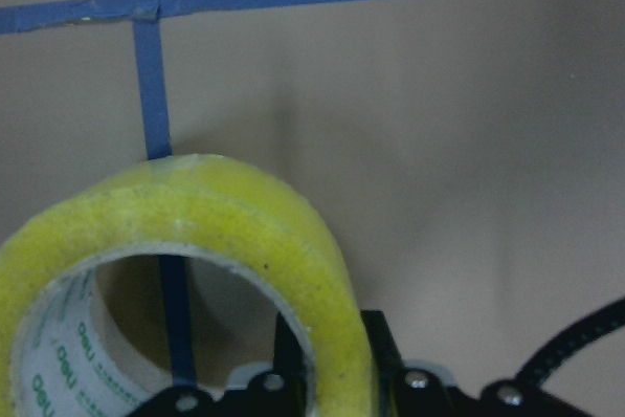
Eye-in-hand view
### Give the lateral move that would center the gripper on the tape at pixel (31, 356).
left 0.086 metres

